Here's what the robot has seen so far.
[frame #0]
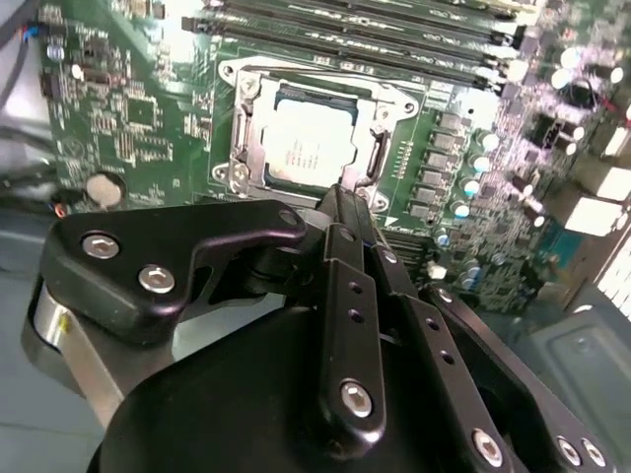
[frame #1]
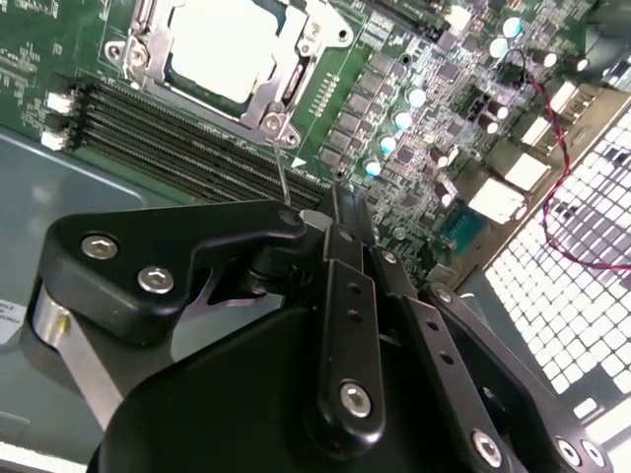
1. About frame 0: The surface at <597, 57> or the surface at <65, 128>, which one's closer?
the surface at <597, 57>
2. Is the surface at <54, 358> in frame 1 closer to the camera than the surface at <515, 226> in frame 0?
yes
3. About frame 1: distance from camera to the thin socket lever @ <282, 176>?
21.3 cm
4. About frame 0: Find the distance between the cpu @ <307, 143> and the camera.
20.6 cm
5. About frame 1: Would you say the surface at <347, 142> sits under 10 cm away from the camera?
no
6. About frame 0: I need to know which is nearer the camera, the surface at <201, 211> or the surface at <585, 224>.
the surface at <201, 211>
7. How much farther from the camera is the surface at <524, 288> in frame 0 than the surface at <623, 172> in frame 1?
10.1 cm
